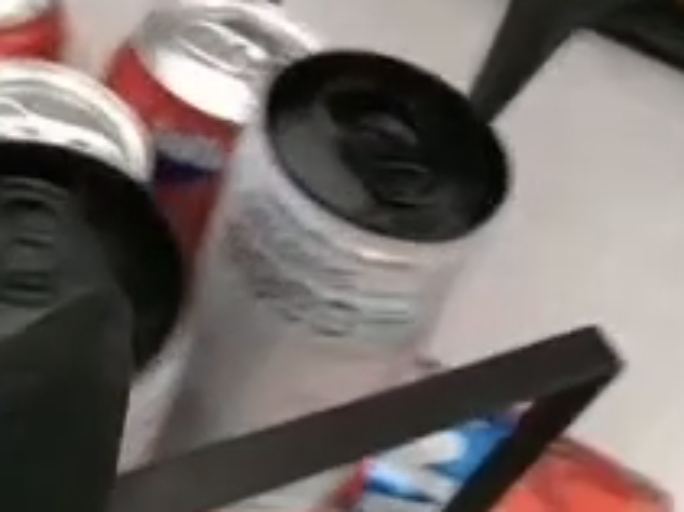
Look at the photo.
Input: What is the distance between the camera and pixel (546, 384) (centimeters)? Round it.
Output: Pixel (546, 384) sits about 21 centimeters away.
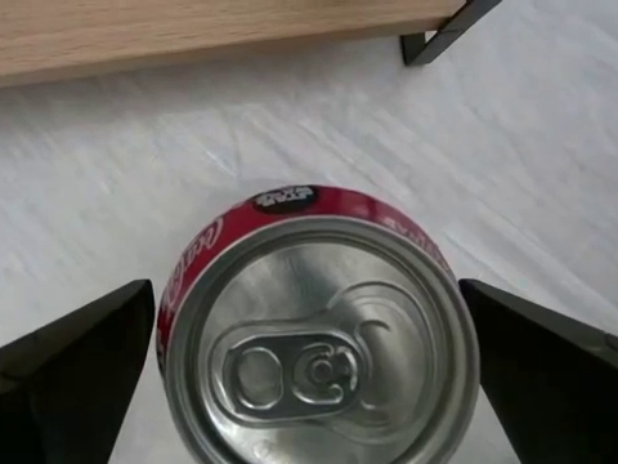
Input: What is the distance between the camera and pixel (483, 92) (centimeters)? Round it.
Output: Pixel (483, 92) sits about 20 centimeters away.
